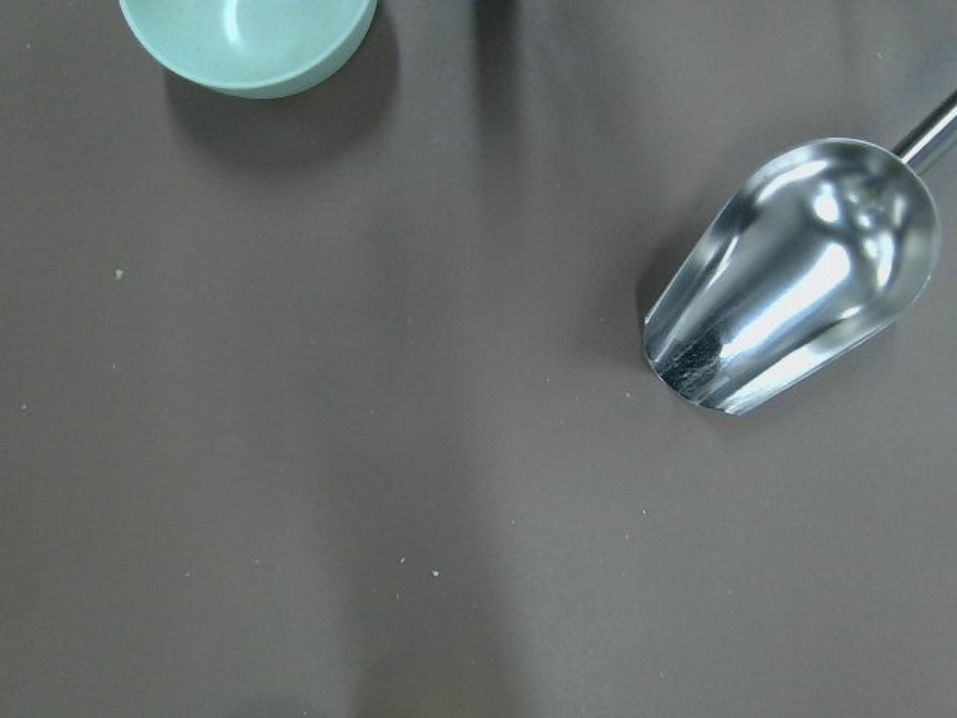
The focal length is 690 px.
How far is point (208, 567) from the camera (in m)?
0.392
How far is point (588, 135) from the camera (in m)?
0.384
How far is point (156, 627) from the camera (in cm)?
39.3
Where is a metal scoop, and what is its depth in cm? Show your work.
Location: (818, 253)
Edges: (764, 166), (870, 337)
Apparent size = √((870 - 764)² + (337 - 166)²) = 201 px
Actual size ≈ 10.0 cm
Distance = focal length × actual size / apparent size = 690 × 10.0 / 201 = 34.3 cm
